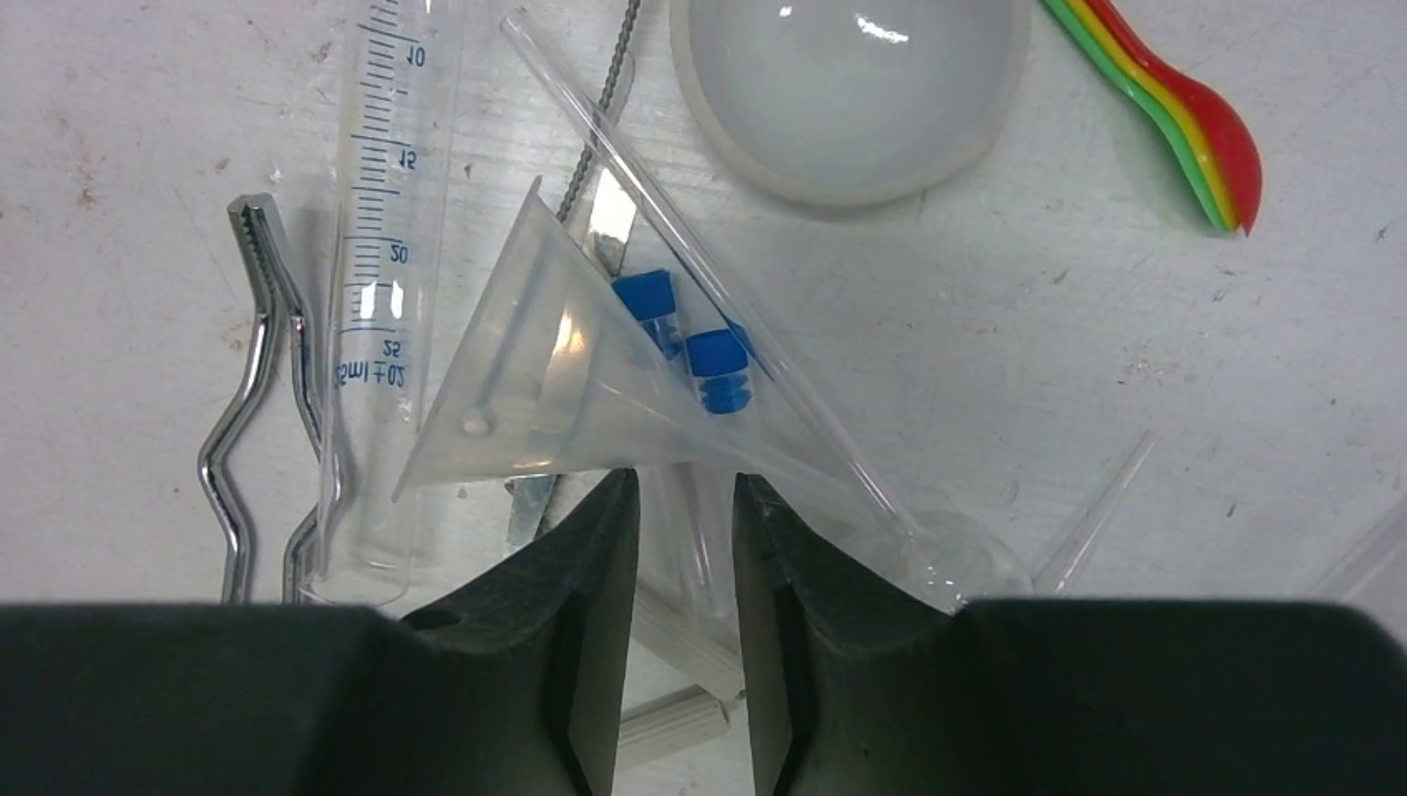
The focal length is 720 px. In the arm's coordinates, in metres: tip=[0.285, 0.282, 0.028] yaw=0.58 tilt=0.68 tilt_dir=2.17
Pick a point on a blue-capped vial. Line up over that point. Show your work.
Blue-capped vial: at (715, 349)
Where the gripper would land: (685, 464)
Offset right in the image ≈ 0.007 m
Offset up in the image ≈ 0.027 m
Image right, in the arm's axes = (cos(yaw), sin(yaw)) = (cos(0.58), sin(0.58)) = (0.836, 0.548)
Image up, in the arm's axes = (-sin(yaw), cos(yaw)) = (-0.548, 0.836)
Move = offset right × image right + offset up × image up = 0.007 × (0.836, 0.548) + 0.027 × (-0.548, 0.836) = (-0.009, 0.026) m
Target = tip + move = (0.285, 0.282) + (-0.009, 0.026) = (0.276, 0.308) m
Length of the move = √((-0.009)² + 0.026²) = 0.028 m
Lined up already (within 0.02 m)? 0.028 ≥ 0.02, so no
